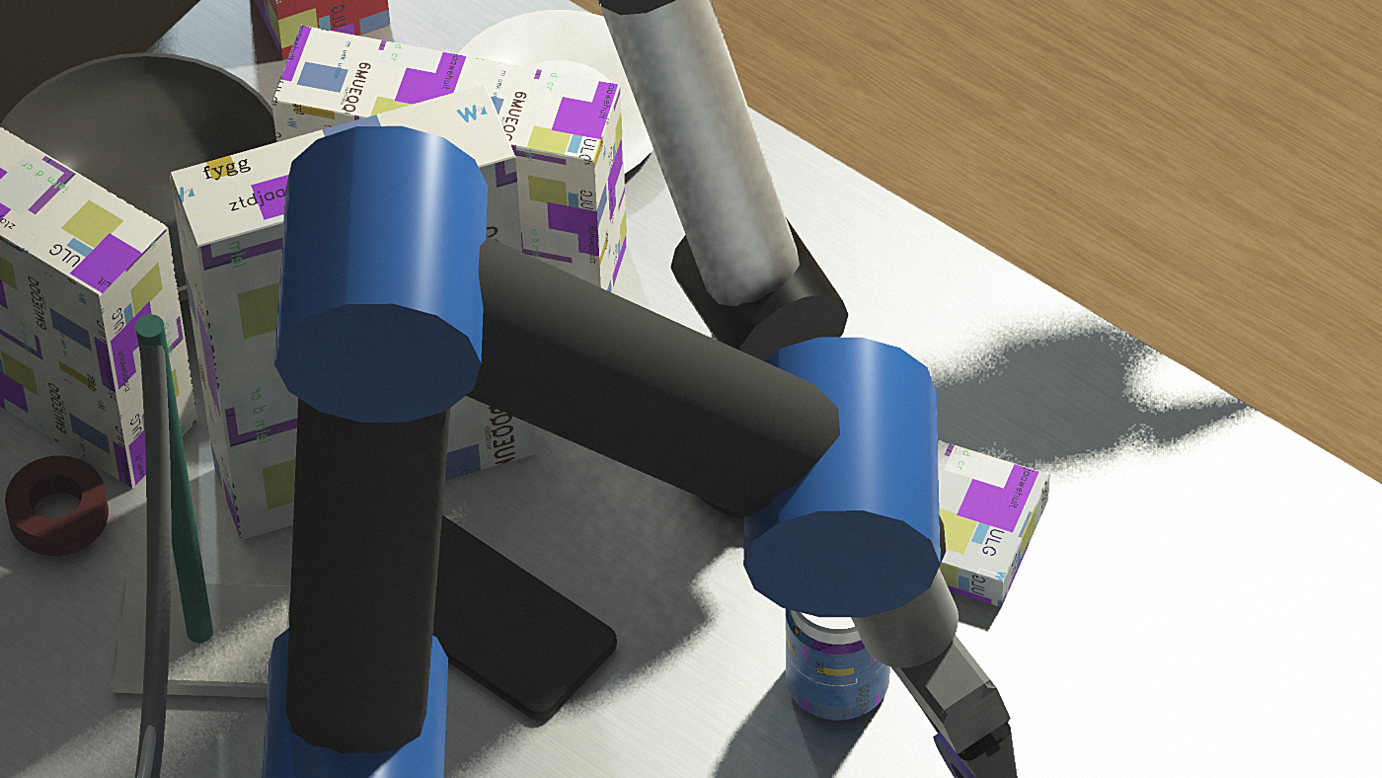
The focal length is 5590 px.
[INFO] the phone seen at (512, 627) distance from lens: 3.29 metres
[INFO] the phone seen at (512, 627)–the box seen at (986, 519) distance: 0.29 metres
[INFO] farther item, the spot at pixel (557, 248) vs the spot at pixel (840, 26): The spot at pixel (840, 26)
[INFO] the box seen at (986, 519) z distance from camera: 3.31 metres
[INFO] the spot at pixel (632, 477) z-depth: 3.36 metres
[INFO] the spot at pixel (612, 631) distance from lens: 3.29 metres
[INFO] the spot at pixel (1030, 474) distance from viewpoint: 3.33 metres
